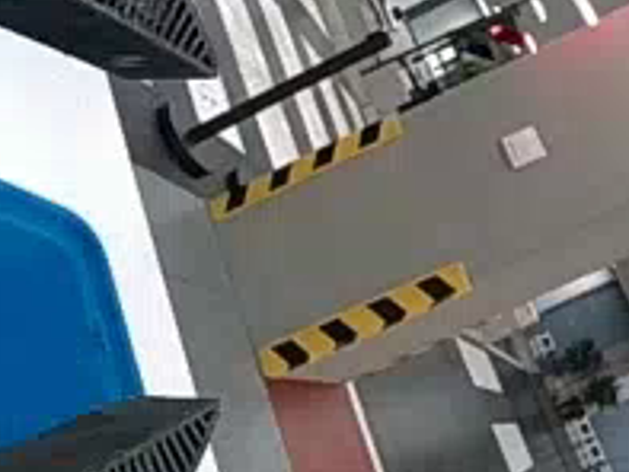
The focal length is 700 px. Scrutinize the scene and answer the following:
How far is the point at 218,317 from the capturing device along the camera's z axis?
8.075ft

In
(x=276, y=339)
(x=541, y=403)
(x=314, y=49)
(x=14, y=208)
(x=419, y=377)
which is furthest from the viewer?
(x=541, y=403)

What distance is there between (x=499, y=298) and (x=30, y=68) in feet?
7.726

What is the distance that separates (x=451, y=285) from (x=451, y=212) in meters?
0.260

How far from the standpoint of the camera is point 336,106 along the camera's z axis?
602.9 centimetres

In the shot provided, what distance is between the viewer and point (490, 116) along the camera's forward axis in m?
2.434

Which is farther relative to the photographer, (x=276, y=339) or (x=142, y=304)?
(x=276, y=339)

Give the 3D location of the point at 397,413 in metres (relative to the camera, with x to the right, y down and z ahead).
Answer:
(0.483, 1.016, 3.966)

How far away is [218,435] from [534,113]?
4.864ft

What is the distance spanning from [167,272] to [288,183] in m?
0.627

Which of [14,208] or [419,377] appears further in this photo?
[419,377]

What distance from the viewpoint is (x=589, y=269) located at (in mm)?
2758

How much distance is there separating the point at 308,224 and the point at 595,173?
1.051m

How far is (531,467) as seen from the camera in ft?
25.340

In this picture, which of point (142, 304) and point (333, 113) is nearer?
point (142, 304)

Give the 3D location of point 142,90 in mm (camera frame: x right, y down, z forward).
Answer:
(-625, -548, 2784)

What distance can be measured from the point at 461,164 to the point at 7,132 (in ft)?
6.746

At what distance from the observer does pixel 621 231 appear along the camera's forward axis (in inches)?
94.95

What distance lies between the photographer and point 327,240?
2.562 m

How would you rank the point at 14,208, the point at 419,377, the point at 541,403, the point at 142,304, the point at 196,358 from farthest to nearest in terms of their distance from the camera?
the point at 541,403, the point at 419,377, the point at 196,358, the point at 142,304, the point at 14,208

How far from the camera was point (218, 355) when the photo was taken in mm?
2339

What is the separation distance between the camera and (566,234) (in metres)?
2.225

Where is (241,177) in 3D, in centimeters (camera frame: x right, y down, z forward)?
(-31.4, -27.0, 329.1)
